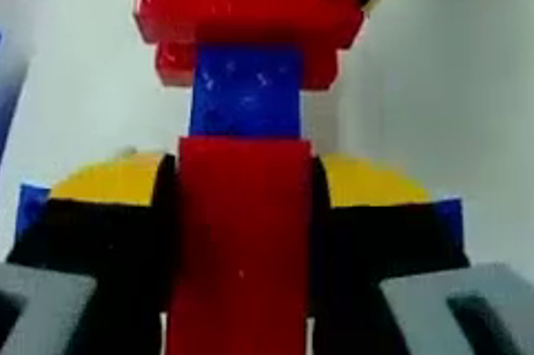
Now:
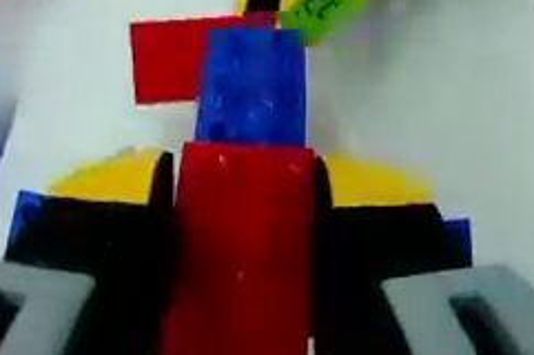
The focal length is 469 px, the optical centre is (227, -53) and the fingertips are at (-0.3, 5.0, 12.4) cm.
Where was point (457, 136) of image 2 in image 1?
[456, 100]
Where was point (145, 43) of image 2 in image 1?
out of view
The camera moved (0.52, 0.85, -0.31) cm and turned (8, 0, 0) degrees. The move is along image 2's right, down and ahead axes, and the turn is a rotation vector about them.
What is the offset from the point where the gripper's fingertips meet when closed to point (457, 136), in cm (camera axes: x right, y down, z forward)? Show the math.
Same point in image 1: (456, 100)
Lens distortion: too large to triangulate
Depth by eye ≈ 19.5 cm
Right of the camera ≈ 11.2 cm
Down from the camera ≈ 9.2 cm
Offset = (right, down, depth) - fingertips = (11.2, 9.2, 19.5) - (-0.3, 5.0, 12.4) = (11.5, 4.2, 7.1) cm
Between the fingers? no
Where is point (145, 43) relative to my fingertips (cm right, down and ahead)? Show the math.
Same point in image 1: out of view, so can't triangulate
Depth by eye ≈ 17.6 cm
Right of the camera ≈ -3.2 cm
Down from the camera ≈ 3.7 cm
Offset = (right, down, depth) - fingertips = (-3.2, 3.7, 17.6) - (-0.3, 5.0, 12.4) = (-2.9, -1.3, 5.2) cm
Between the fingers? no
